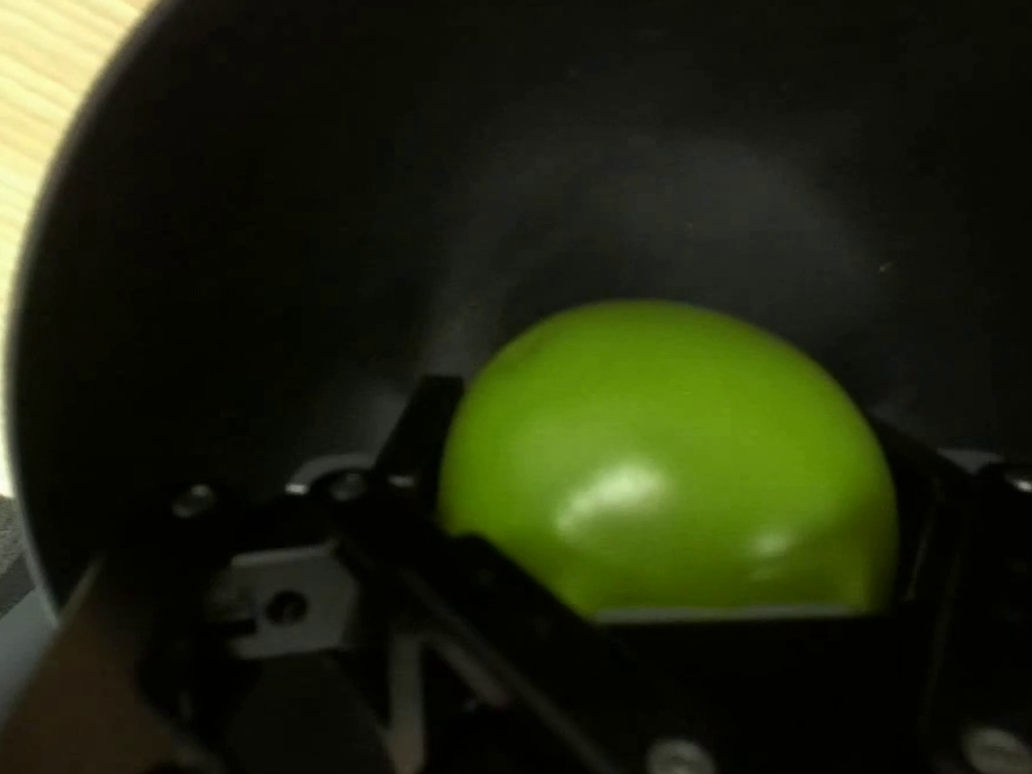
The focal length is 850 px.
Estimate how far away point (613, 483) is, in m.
0.116
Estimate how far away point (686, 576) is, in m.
0.114
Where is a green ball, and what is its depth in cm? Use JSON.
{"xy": [666, 463], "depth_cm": 11.6}
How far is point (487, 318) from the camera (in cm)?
18.0
